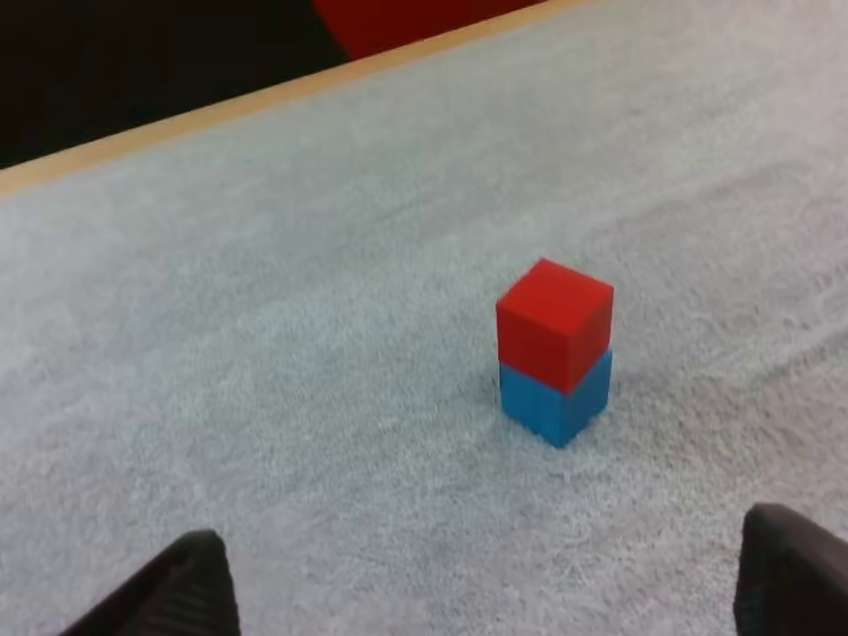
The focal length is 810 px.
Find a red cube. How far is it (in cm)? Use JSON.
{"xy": [554, 314], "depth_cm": 35.9}
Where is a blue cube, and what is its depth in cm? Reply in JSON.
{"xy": [551, 414], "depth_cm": 39.0}
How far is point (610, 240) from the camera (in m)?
0.517
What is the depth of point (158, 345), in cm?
48.5
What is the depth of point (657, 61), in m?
0.686
